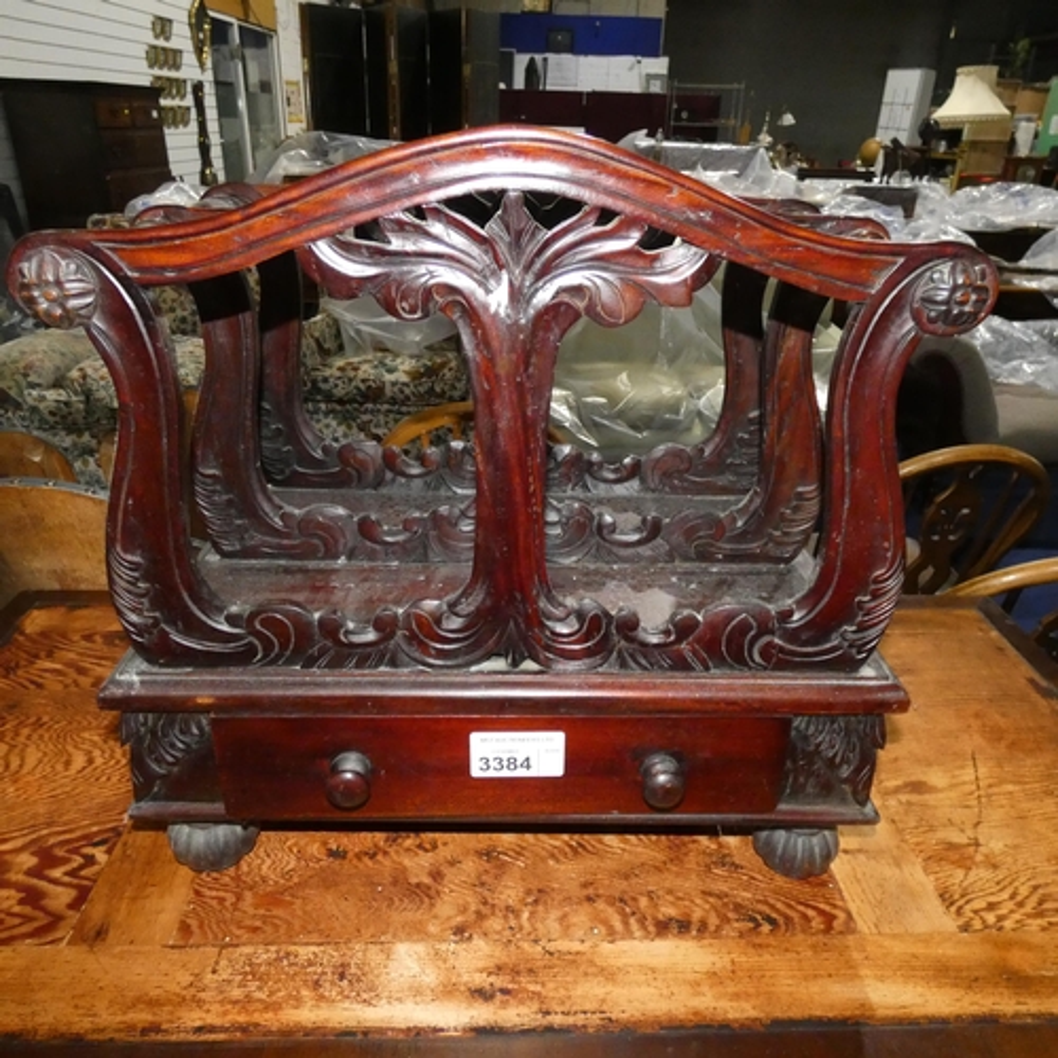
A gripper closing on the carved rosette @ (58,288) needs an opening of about 2 inches.
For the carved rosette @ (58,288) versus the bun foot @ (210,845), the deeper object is the bun foot.
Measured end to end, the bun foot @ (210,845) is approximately 2 inches.
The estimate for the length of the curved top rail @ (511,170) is 20 inches.
